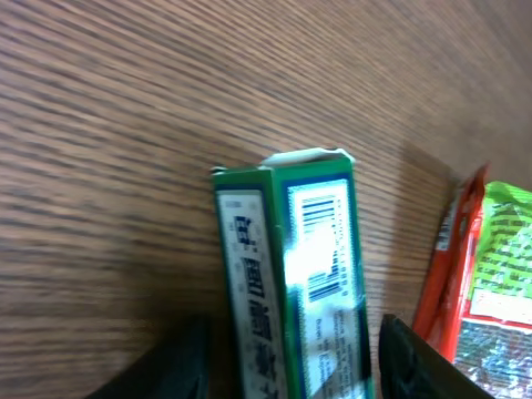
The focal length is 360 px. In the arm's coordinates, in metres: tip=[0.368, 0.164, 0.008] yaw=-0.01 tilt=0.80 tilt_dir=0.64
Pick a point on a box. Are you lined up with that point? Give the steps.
Box: pixel (286, 198)
Where the gripper would land if lowered straight down: (292, 330)
Error right in the image ≈ -0.014 m
Error up in the image ≈ 0.035 m
Image right, in the arm's axes = (cos(yaw), sin(yaw)) = (cos(-0.01), sin(-0.01)) = (1.000, -0.010)
Image up, in the arm's axes = (-sin(yaw), cos(yaw)) = (0.010, 1.000)
Move = error right × image right + error up × image up = -0.014 × (1.000, -0.010) + 0.035 × (0.010, 1.000) = (-0.014, 0.035) m
New position = tip + move = (0.368, 0.164) + (-0.014, 0.035) = (0.354, 0.199) m
Distance to move = √((-0.014)² + 0.035²) = 0.038 m
Lined up (within 0.02 m)? 0.038 ≥ 0.02, so no
